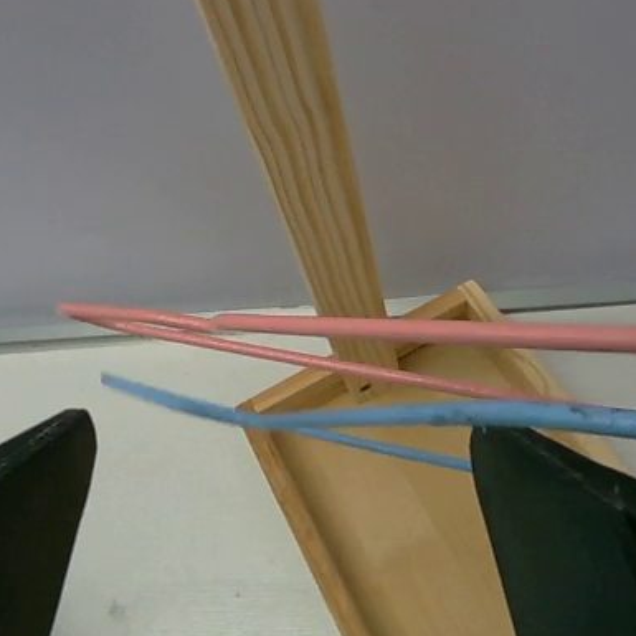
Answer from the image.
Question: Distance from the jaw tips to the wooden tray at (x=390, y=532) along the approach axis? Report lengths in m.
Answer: 0.134 m

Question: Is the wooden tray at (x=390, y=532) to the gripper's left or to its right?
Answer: right

